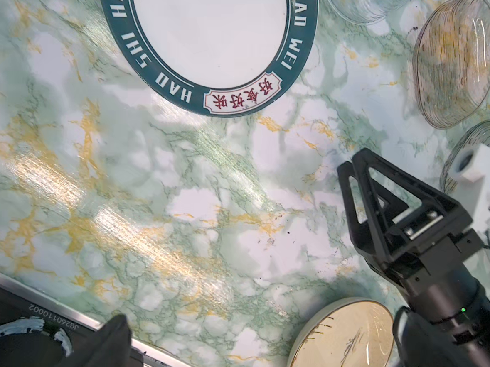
[request] I need the offset from my fingertips to the cream plate at <345, 341> along my own left/right, up/down and forward/back axes. (Unit: inches)
[reply] 5.0 inches right; 12.2 inches down; 7.9 inches forward
[request] I need the offset from my fingertips to the blue-white plate at <210, 4> along my own left/right, up/down and forward/back axes. (Unit: inches)
[reply] 1.7 inches left; 4.0 inches up; 8.5 inches forward
